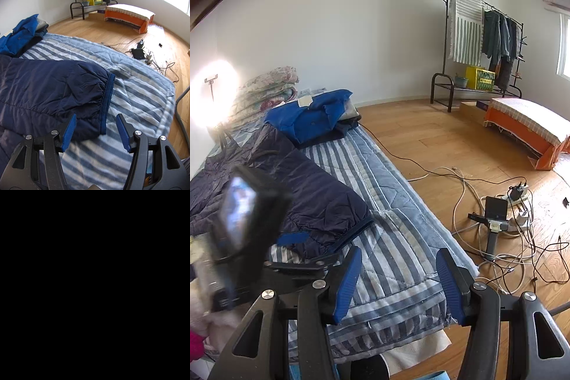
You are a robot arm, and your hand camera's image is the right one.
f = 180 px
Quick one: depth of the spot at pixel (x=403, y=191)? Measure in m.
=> The spot at pixel (x=403, y=191) appears at a camera distance of 0.354 m.
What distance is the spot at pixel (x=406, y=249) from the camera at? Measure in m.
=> Looking through the camera, the spot at pixel (x=406, y=249) is about 0.251 m away.
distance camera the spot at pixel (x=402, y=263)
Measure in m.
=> The distance between the lens and the spot at pixel (x=402, y=263) is 0.233 m.
